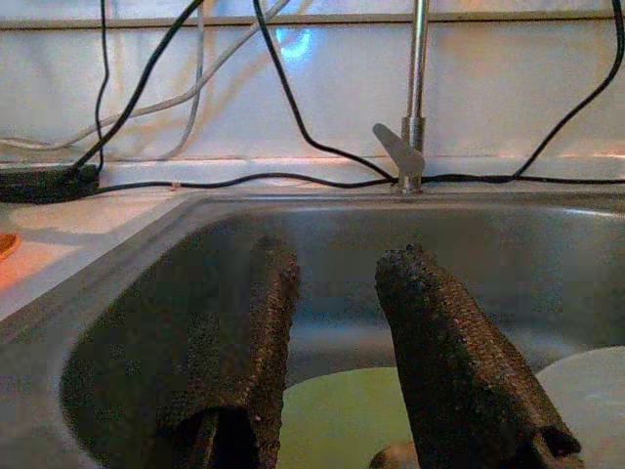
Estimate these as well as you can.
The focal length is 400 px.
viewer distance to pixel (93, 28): 47.0 cm
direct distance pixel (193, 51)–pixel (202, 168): 14.4 cm
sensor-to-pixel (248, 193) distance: 47.6 cm
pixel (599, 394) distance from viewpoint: 33.8 cm
